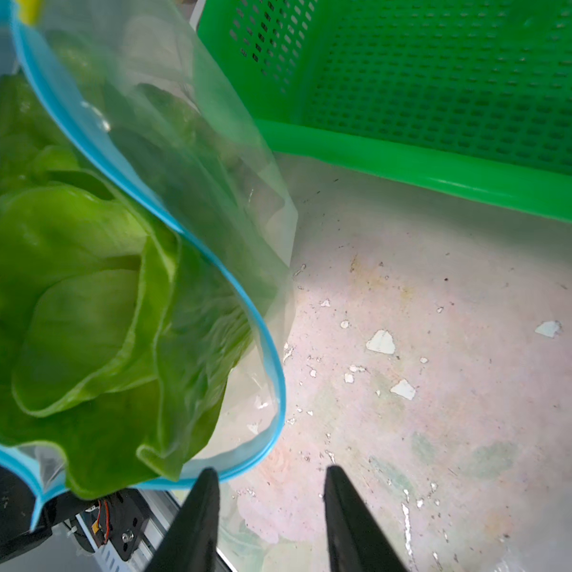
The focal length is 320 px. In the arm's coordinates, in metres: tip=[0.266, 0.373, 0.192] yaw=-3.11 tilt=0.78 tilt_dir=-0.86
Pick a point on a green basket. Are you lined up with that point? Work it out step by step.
Green basket: pixel (534, 106)
Where the gripper would land if lowered vertically: (388, 392)
Error right in the picture ≈ 0.097 m
Error up in the picture ≈ 0.177 m
Picture right, in the arm's axes = (cos(yaw), sin(yaw)) = (cos(-3.11), sin(-3.11)) = (-1.000, -0.032)
Picture up, in the arm's axes = (-sin(yaw), cos(yaw)) = (0.032, -1.000)
Move = error right × picture right + error up × picture up = 0.097 × (-1.000, -0.032) + 0.177 × (0.032, -1.000) = (-0.091, -0.180) m
Goal = tip + move = (0.266, 0.373) + (-0.091, -0.180) = (0.175, 0.193) m
Distance to move = √((-0.091)² + (-0.180)²) = 0.202 m
Lined up (within 0.02 m)? 0.202 ≥ 0.02, so no
